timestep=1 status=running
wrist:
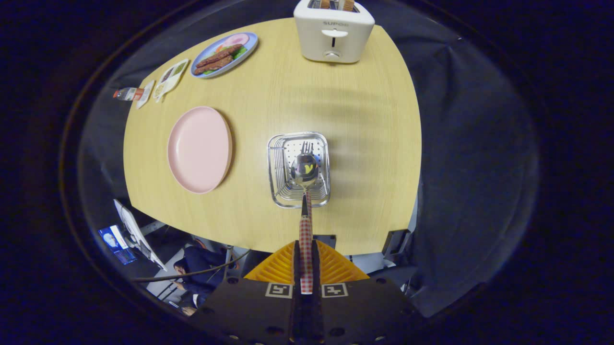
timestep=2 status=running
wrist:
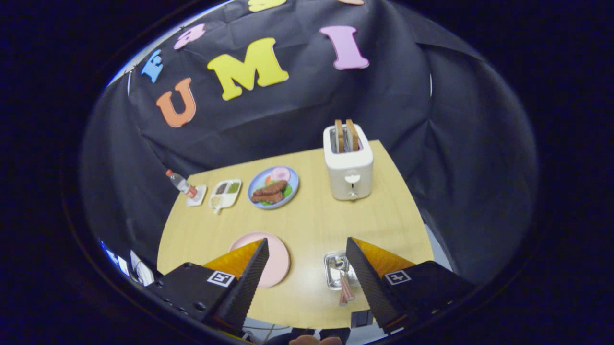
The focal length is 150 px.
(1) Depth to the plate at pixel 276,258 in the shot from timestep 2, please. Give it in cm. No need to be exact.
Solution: Approx. 36 cm
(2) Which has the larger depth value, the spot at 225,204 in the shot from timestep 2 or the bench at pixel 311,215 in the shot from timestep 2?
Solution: The spot at 225,204 in the shot from timestep 2
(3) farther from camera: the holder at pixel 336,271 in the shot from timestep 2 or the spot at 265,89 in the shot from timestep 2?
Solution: The spot at 265,89 in the shot from timestep 2
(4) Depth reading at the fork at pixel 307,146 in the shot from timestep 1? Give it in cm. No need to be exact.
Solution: Approx. 26 cm
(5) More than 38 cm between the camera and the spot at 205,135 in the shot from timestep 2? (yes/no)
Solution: Yes
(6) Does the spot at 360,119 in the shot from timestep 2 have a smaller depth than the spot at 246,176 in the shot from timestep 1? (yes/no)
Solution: No
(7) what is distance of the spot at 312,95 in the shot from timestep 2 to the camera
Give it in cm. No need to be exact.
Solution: Approx. 59 cm
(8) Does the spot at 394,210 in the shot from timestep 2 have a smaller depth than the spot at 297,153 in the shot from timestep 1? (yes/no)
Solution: No
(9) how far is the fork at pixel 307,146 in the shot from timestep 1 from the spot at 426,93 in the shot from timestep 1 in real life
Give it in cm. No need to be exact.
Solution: Approx. 79 cm
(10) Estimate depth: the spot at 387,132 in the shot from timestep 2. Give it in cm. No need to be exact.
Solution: Approx. 71 cm
